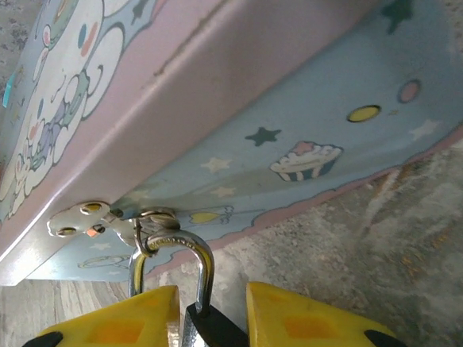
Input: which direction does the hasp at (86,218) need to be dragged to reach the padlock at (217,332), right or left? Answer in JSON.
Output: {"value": "right"}
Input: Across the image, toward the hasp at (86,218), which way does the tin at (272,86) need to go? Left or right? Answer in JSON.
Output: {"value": "left"}
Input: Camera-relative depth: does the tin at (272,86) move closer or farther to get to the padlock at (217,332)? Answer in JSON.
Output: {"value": "farther"}
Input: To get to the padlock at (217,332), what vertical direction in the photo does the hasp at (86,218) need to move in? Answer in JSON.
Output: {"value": "down"}
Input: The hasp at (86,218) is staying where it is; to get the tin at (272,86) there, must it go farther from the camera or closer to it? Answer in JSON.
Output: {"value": "farther"}
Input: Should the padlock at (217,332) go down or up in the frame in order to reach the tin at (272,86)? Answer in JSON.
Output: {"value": "up"}
